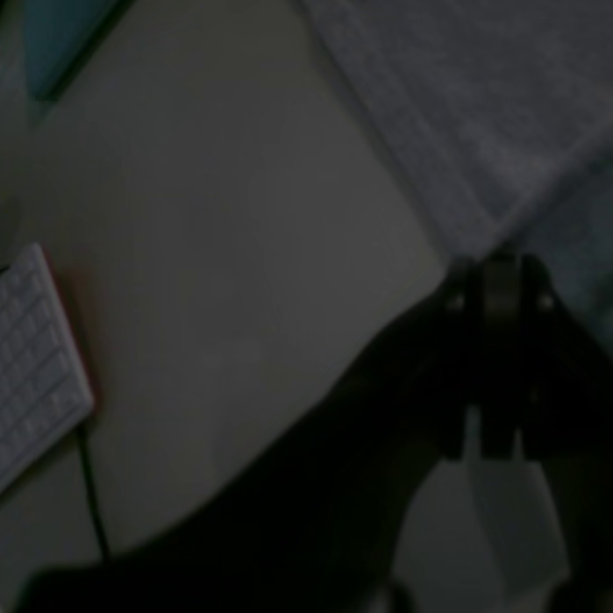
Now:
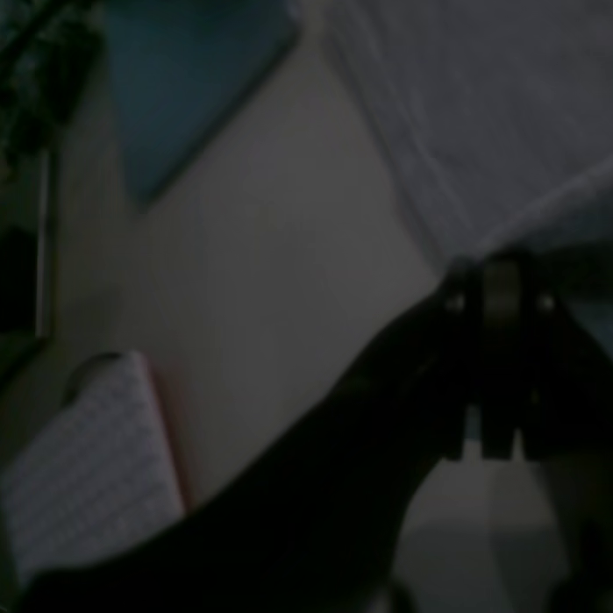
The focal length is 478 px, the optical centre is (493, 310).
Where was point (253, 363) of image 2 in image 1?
[163, 242]
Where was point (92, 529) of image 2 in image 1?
[0, 439]
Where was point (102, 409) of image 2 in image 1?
[2, 309]
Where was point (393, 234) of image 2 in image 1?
[301, 79]
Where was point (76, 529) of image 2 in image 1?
out of view
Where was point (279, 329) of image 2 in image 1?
[189, 201]
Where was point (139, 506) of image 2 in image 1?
[47, 402]
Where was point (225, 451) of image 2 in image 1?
[139, 337]
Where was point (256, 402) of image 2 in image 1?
[169, 281]
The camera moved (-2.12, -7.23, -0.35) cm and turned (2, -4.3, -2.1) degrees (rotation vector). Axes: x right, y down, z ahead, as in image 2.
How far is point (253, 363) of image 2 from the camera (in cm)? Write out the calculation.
In image 1: (163, 242)
Lens distortion: small
Without the rotation = (163, 242) rotated by (-2, 4.3, 2.1) degrees = (217, 251)
Parallax in y = 251 − 363 = -112 px
Pixels from centre = 251 − 310 = -59 px
Depth = (focal length × move down − pixels from centre × move ahead) / parallax = (478 × (-7.23) − (-59) × (-0.35)) / (-112) = (-3455.94 − 20.65) / (-112) = -3476.59 / (-112) = 31.0 cm
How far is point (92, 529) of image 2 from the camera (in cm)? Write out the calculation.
In image 1: (0, 439)
Lens distortion: too large to triangulate
Estimated depth ≈ 34.2 cm
